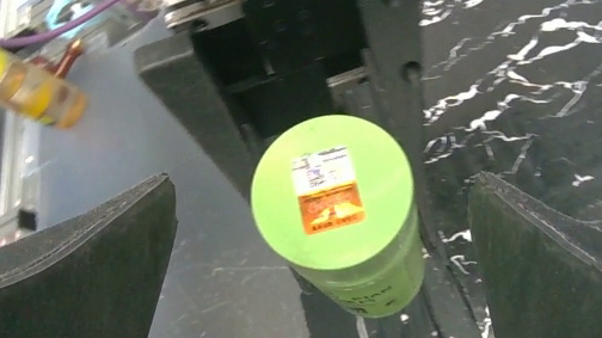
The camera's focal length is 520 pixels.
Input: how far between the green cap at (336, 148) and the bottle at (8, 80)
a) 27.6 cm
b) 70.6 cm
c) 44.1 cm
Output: b) 70.6 cm
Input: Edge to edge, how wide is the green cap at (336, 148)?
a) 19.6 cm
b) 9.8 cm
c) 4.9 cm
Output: c) 4.9 cm
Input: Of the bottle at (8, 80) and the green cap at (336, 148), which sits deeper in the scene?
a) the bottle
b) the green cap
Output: a) the bottle
